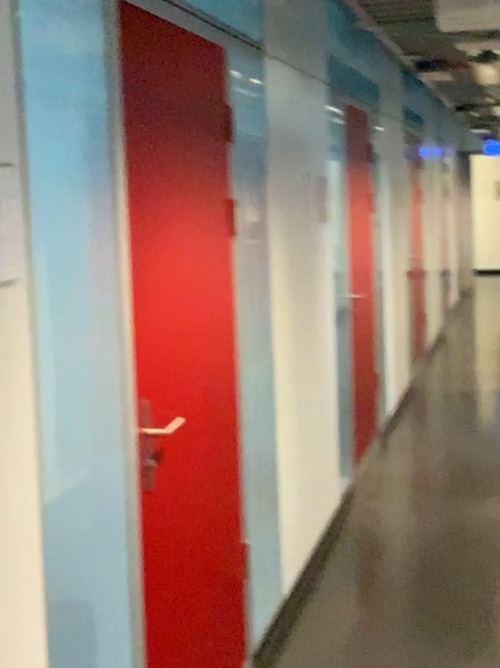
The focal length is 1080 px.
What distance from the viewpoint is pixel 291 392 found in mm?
4358

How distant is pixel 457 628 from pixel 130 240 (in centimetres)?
222

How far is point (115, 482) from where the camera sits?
258 cm

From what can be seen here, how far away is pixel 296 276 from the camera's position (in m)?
4.43

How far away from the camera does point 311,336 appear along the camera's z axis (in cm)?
473

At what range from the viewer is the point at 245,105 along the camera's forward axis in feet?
11.9

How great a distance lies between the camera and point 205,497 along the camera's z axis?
3.20 metres

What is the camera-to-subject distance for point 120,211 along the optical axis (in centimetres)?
253

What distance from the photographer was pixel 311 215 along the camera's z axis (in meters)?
4.70

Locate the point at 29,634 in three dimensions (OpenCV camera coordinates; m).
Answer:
(-0.41, 0.56, 2.08)

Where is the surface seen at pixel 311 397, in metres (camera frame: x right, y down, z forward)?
(0.27, 0.28, 4.75)

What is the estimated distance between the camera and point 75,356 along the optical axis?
2.41 metres

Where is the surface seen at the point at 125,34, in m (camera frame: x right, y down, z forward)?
(-0.30, -0.72, 2.58)
